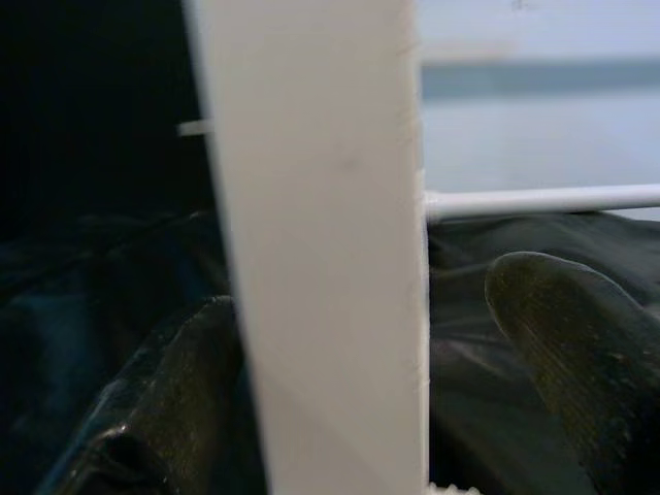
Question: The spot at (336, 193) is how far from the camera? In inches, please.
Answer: Looks like 2.7 in.

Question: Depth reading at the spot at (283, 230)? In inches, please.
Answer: 2.8 in or so.

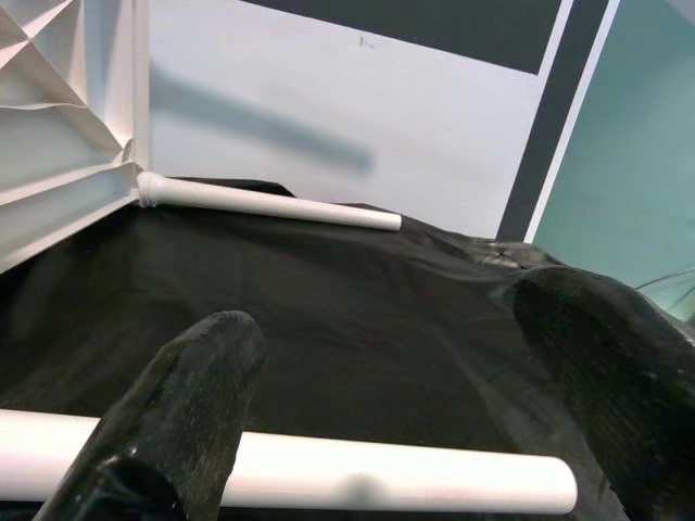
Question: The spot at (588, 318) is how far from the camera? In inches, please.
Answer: Looks like 3.0 in.

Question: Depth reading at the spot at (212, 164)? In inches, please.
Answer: 31.7 in or so.

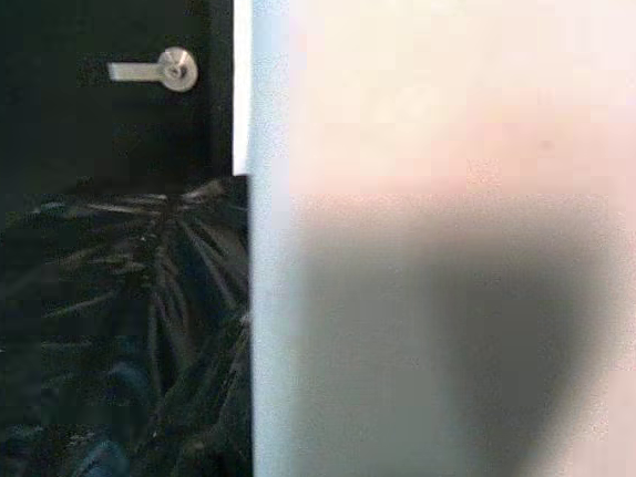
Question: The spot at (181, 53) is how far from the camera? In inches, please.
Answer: Looks like 26.5 in.

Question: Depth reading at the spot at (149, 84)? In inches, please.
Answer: 27.1 in or so.

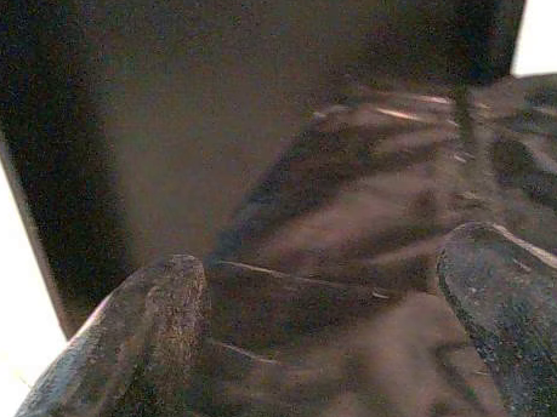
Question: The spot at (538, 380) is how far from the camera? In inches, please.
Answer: Looks like 2.8 in.

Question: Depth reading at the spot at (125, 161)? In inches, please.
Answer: 35.4 in or so.

